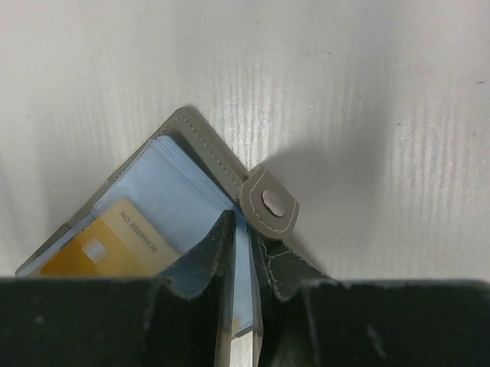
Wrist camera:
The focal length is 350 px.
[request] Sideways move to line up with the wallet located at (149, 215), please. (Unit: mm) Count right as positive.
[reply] -47
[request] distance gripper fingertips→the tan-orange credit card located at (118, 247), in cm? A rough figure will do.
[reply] 7
